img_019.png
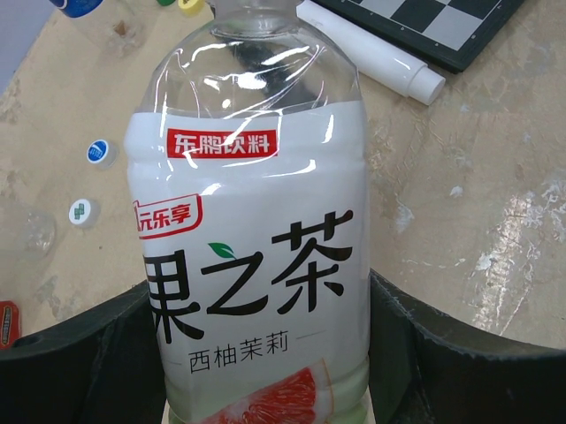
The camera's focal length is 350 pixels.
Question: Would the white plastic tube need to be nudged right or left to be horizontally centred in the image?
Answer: left

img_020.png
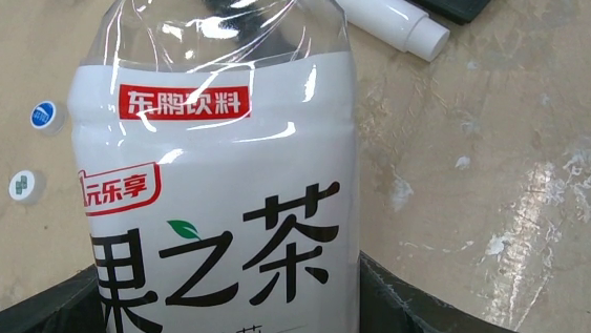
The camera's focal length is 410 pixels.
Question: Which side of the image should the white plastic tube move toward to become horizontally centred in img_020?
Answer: left

